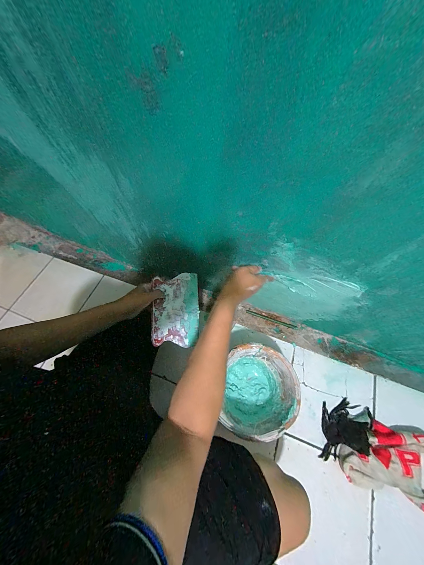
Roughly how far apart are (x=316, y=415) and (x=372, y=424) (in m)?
0.175

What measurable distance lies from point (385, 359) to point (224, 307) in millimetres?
795

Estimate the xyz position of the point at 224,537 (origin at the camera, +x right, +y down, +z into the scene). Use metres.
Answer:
(0.022, 0.462, 0.354)

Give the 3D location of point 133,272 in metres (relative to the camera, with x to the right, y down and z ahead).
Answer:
(-0.382, -0.048, 0.951)

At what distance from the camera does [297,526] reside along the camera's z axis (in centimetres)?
39.5

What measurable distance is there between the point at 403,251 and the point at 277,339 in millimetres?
536

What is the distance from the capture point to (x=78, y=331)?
0.438m

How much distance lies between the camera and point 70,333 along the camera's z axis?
1.410 ft

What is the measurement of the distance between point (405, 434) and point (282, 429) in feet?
1.530

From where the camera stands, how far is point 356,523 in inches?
21.88

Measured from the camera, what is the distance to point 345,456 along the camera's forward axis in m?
0.618

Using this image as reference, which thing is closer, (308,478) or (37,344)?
(37,344)

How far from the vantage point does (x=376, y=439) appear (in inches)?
24.65

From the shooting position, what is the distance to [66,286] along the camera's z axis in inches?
38.10

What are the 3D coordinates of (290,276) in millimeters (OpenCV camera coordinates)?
(205, -15, 513)

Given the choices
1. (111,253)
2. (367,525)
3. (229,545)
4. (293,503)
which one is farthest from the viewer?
(111,253)

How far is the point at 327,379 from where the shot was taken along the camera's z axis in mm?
725

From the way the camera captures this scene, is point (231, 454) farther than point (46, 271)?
No

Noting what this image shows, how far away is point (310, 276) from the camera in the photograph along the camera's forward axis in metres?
0.490

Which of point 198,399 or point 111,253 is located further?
point 111,253

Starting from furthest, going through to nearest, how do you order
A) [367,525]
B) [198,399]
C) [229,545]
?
[367,525], [229,545], [198,399]

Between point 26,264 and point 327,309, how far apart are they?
4.643 feet

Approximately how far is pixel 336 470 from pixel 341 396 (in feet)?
0.714
